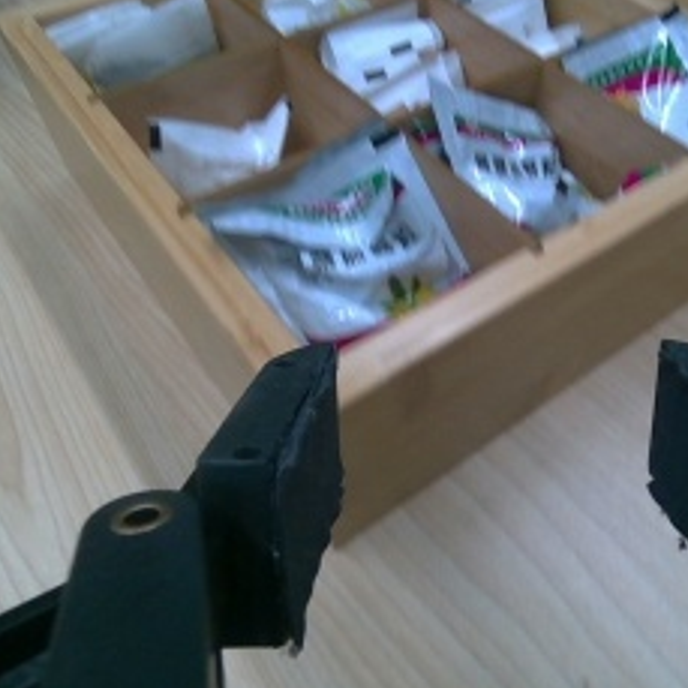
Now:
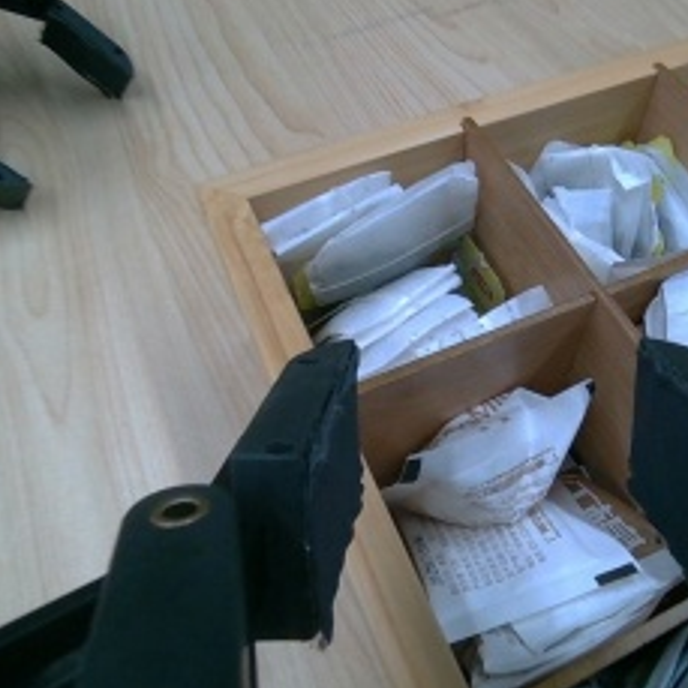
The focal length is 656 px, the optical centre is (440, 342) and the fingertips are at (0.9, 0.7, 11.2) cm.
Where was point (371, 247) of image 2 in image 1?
[135, 54]
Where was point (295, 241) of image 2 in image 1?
[73, 39]
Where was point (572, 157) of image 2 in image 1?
out of view
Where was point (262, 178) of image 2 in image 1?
[41, 6]
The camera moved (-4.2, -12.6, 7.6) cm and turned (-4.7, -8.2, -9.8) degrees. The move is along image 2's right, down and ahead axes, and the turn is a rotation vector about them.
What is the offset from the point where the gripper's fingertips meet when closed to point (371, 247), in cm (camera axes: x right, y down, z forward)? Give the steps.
In image 1: (135, 54)
Lens distortion: small
With the camera's turn undone = (135, 54) rotated by (4.7, 8.2, 9.8) degrees = (288, -37)
Disparity in y = -37 - 247 = -284 px
Pixels from centre = -37 - 342 = -379 px
Depth = (focal length * move down - pixels from centre * move ahead) / disparity = (656 * (-12.6) - (-379) * 7.6) / (-284) = (-8265.6 - (-2880.4)) / (-284) = -5385.2 / (-284) = 19.0 cm
Right of the camera = (x - centre x) * depth / focal length = (371 - 440) * 19.0 / 656 = -2.0 cm
Down from the camera = (y - centre y) * depth / focal length = (247 - 342) * 19.0 / 656 = -2.8 cm
Offset = (right, down, depth) - fingertips = (-2.0, -2.8, 19.0) - (0.9, 0.7, 11.2) = (-2.9, -3.5, 7.8) cm
Would the fingertips close on that exact spot? no
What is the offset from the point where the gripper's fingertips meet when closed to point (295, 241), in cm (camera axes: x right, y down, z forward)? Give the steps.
In image 1: (73, 39)
Lens distortion: small
With the camera's turn undone = (73, 39) rotated by (4.7, 8.2, 9.8) degrees = (233, -58)
Disparity in y = -58 - 241 = -299 px
Pixels from centre = -58 - 342 = -400 px
Depth = (focal length * move down - pixels from centre * move ahead) / disparity = (656 * (-12.6) - (-400) * 7.6) / (-299) = (-8265.6 - (-3040)) / (-299) = -5225.6 / (-299) = 17.5 cm
Right of the camera = (x - centre x) * depth / focal length = (295 - 440) * 17.5 / 656 = -3.9 cm
Down from the camera = (y - centre y) * depth / focal length = (241 - 342) * 17.5 / 656 = -2.7 cm
Offset = (right, down, depth) - fingertips = (-3.9, -2.7, 17.5) - (0.9, 0.7, 11.2) = (-4.8, -3.4, 6.3) cm
Would the fingertips close on that exact spot? no
